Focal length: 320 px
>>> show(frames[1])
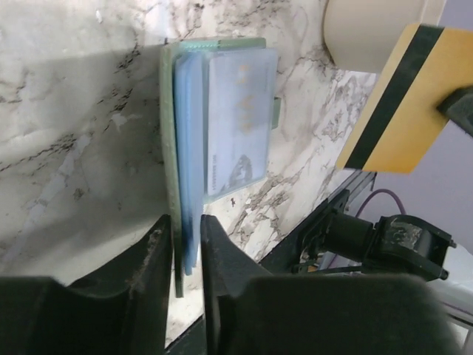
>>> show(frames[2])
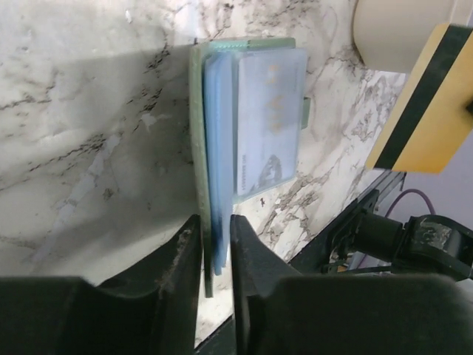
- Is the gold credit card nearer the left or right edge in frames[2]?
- right
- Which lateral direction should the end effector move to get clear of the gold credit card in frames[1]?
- left
